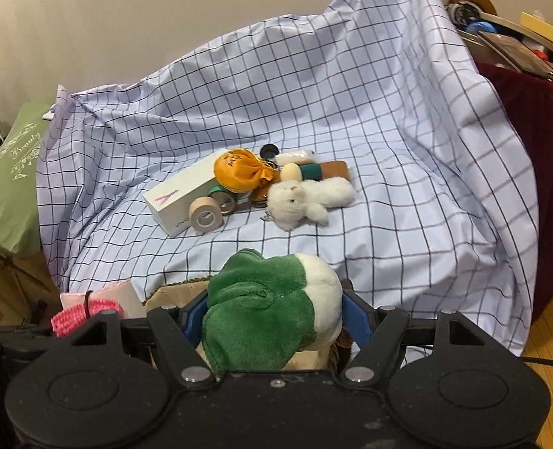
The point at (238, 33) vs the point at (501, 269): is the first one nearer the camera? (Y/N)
N
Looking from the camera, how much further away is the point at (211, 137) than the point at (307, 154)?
19.0 cm
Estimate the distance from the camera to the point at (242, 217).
41.6 cm
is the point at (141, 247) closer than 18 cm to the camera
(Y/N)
N
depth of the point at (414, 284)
28.6 cm
